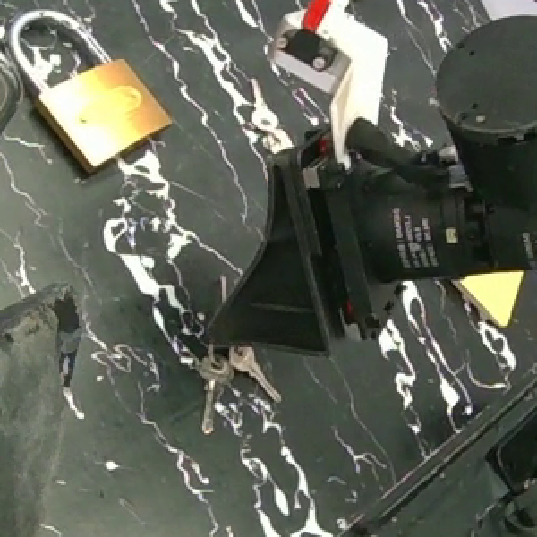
If you stood behind the camera looking the way it points, which hand would be on the side of the brass padlock @ <104, 113>: left or right? Left
Suppose the tiny silver metal key @ <215, 373> leans over sideways onto the brass padlock @ <104, 113>. Which side of the tiny silver metal key @ <215, 373> should be propped, right or left, camera's view? Left
Which of the brass padlock @ <104, 113> or the tiny silver metal key @ <215, 373> leaves more empty space between itself and the top of the image? The tiny silver metal key
